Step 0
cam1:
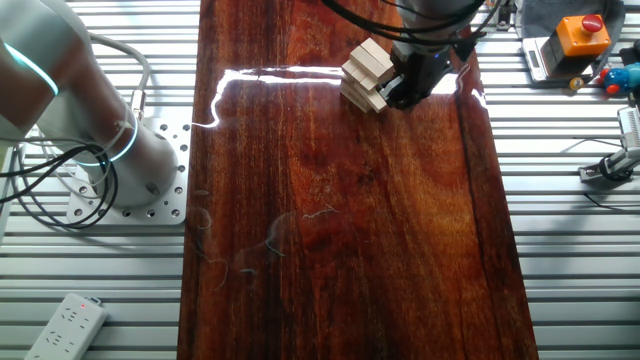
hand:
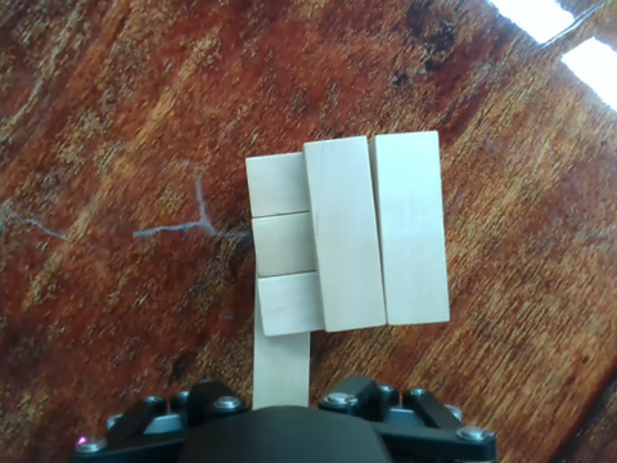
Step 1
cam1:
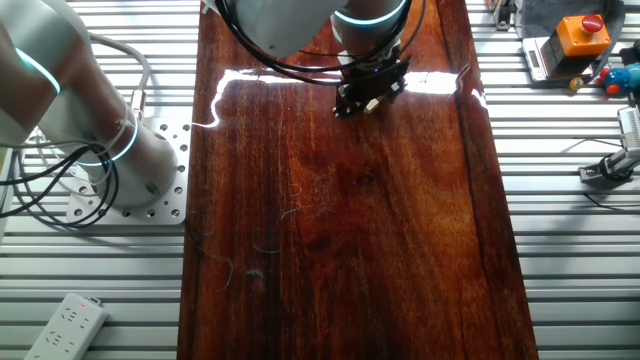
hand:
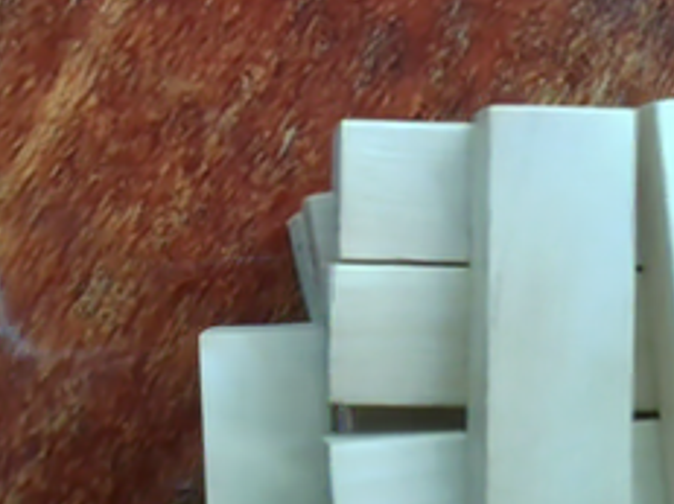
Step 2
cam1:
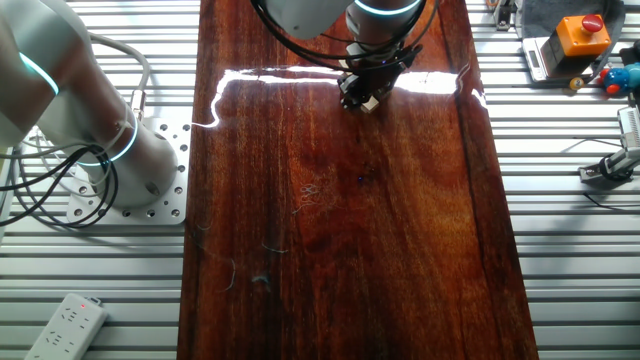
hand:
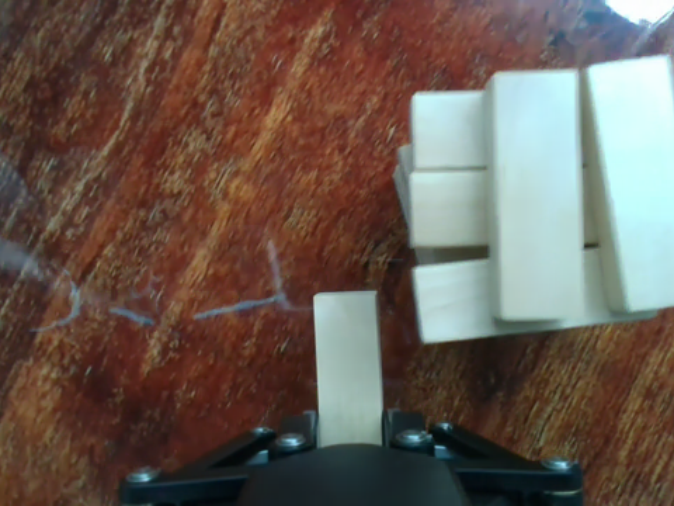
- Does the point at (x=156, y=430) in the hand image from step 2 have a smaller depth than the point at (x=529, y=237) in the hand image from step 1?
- no
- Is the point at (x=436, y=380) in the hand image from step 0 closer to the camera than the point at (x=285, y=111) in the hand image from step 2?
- no
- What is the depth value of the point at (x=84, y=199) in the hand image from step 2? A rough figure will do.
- roughly 0.30 meters
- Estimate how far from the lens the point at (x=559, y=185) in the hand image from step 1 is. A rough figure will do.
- roughly 0.22 meters
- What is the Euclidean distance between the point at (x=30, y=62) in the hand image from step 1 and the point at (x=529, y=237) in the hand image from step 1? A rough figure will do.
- roughly 0.15 meters
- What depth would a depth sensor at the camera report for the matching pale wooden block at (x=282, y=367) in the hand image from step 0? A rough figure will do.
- roughly 0.26 meters
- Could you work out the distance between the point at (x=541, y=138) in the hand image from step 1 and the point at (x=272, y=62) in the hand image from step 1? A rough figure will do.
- roughly 0.11 meters
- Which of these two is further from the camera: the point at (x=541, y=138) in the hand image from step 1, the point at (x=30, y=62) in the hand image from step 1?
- the point at (x=30, y=62) in the hand image from step 1
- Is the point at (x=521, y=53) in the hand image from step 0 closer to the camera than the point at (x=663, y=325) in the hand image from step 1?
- no
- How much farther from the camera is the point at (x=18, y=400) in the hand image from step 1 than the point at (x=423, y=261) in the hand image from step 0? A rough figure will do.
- 0.08 meters
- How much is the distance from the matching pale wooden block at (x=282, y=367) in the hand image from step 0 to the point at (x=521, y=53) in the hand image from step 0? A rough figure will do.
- roughly 0.22 meters
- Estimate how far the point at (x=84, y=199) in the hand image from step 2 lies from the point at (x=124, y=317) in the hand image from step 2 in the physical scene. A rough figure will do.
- roughly 0.06 meters
